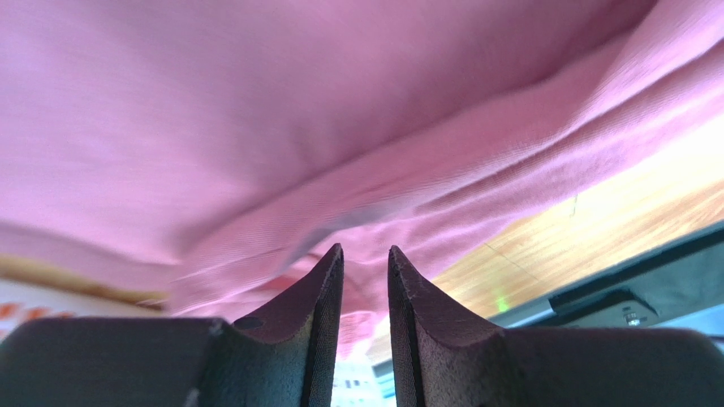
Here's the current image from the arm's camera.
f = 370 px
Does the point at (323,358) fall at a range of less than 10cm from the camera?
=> yes
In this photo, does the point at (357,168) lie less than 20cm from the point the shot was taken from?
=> yes
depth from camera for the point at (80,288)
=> The camera sees the point at (80,288) at a depth of 19.7cm.
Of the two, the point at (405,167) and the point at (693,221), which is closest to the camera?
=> For the point at (405,167) versus the point at (693,221), closer to the camera is the point at (405,167).
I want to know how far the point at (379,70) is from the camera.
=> The depth of the point at (379,70) is 11.9cm.
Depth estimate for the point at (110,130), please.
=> From where the picture was taken, the point at (110,130) is about 12.4cm away.
